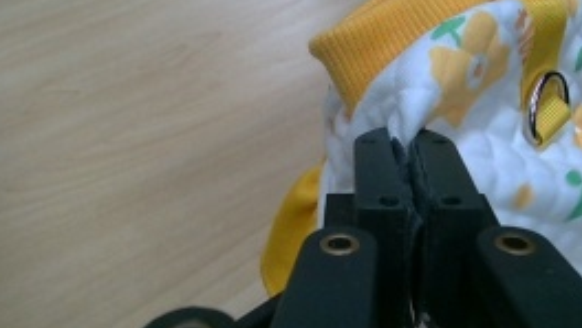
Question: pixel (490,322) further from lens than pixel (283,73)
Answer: No.

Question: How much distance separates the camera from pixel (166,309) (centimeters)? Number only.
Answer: 23

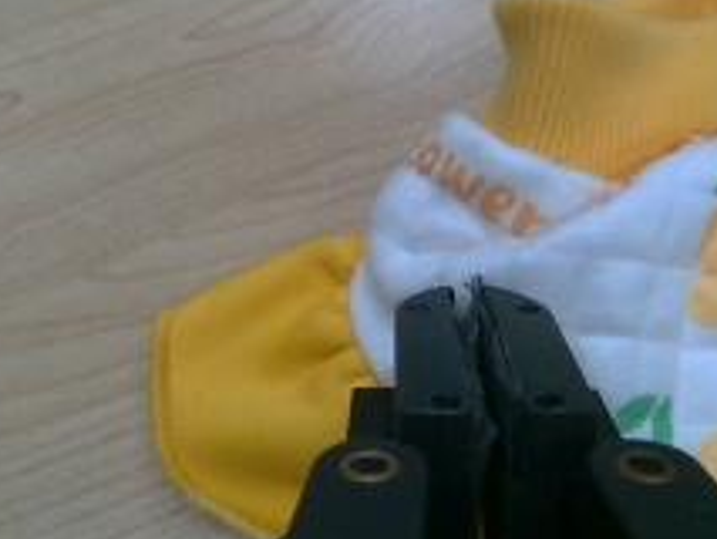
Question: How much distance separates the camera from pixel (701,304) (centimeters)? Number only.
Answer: 11

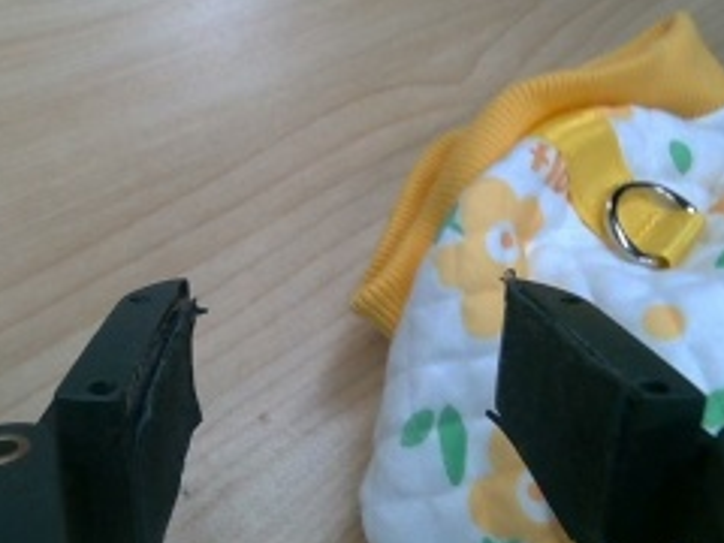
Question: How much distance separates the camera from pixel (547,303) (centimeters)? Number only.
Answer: 9

